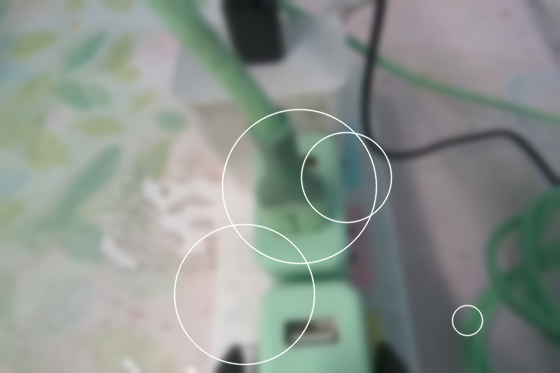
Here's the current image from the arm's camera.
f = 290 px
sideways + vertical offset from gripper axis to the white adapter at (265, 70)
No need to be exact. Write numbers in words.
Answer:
Left one centimetre, then up eight centimetres
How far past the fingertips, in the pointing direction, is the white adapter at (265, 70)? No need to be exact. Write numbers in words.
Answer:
Three centimetres
